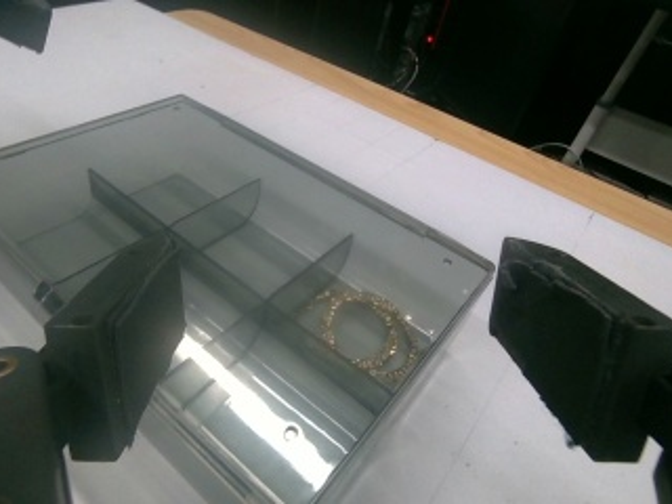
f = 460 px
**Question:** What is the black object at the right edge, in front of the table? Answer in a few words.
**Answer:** A gripper finger

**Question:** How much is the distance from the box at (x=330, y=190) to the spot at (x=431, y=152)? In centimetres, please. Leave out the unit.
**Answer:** 16.1

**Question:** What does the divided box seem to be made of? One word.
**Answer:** Plastic

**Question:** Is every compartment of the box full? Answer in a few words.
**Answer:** No, most are empty.

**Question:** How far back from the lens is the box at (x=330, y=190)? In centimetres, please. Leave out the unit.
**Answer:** 20.8

